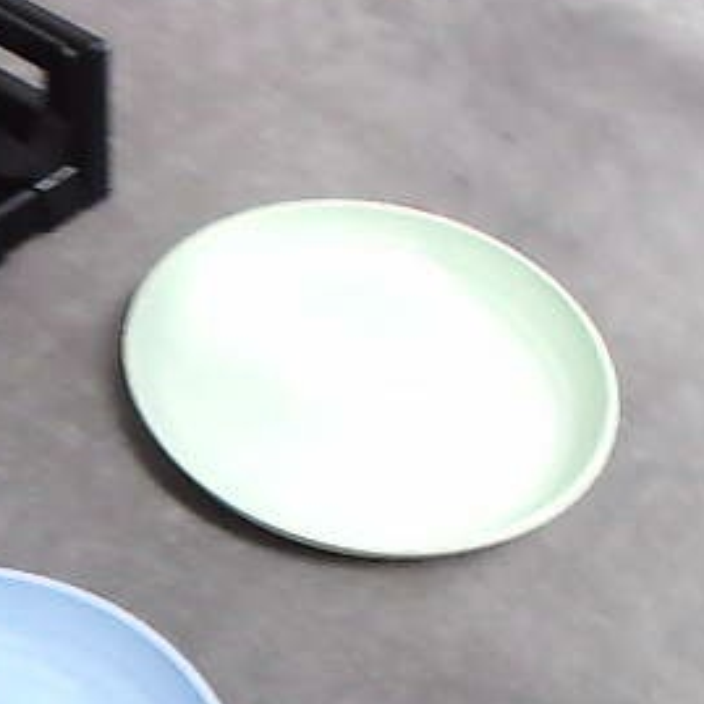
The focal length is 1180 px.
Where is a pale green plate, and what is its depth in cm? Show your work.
Position in the image: (357, 370)
Endpoints: (126, 379), (616, 379)
Size in the image = 616 − 126 = 490 px
True size ≈ 20.7 cm
Depth = focal length × true size / size in the image = 1180 × 20.7 / 490 = 49.8 cm
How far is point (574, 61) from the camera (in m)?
0.699
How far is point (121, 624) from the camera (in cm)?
37.7
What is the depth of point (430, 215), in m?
0.584
